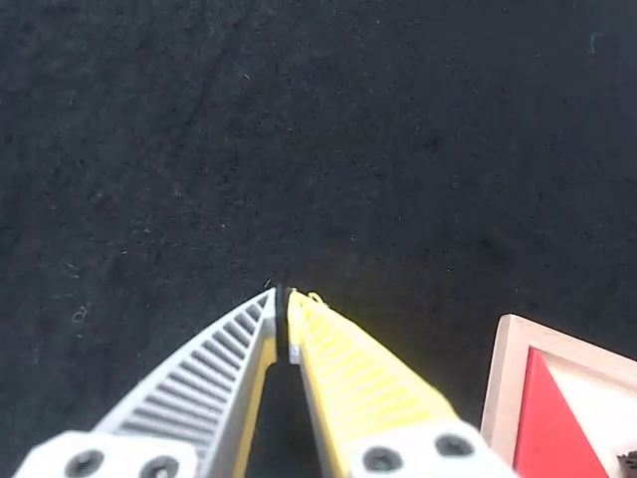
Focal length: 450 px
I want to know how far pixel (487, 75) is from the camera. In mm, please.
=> 236 millimeters, roughly.
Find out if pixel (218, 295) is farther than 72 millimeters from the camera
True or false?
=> True.
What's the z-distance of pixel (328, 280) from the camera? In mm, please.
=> Looks like 182 millimeters.
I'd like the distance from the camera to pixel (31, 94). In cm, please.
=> About 18.5 centimeters.
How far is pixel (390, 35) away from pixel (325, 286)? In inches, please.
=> About 5.4 inches.
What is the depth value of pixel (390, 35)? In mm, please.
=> Depth: 232 millimeters.
